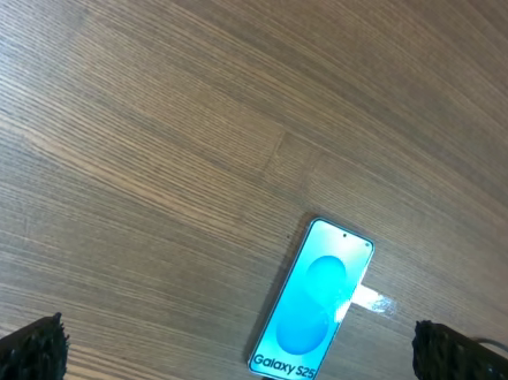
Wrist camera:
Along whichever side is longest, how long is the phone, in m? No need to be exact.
about 0.15m
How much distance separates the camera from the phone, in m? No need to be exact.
about 0.33m
